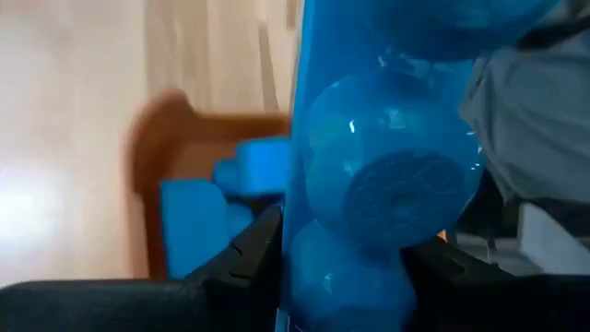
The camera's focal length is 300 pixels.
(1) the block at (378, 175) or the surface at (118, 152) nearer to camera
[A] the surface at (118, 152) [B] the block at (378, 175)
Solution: [B]
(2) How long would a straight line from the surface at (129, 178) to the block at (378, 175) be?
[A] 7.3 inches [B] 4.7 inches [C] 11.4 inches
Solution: [B]
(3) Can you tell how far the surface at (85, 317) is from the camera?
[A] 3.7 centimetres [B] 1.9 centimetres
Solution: [A]
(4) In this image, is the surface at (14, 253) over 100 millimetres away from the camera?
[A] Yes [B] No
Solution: [A]
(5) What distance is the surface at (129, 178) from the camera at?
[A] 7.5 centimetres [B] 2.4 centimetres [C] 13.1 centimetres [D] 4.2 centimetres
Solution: [C]
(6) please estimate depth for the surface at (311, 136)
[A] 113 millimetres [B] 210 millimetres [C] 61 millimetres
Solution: [C]
